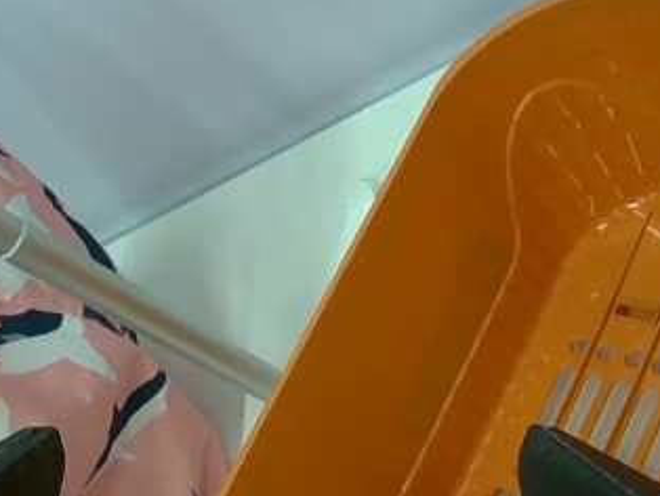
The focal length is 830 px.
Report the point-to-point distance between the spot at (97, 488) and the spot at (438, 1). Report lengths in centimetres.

About 45.2 centimetres apart.

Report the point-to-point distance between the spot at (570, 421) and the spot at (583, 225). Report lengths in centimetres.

About 11.5 centimetres apart.

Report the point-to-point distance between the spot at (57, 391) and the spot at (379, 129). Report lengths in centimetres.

About 35.4 centimetres apart.

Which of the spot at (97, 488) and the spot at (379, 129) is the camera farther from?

That would be the spot at (379, 129).

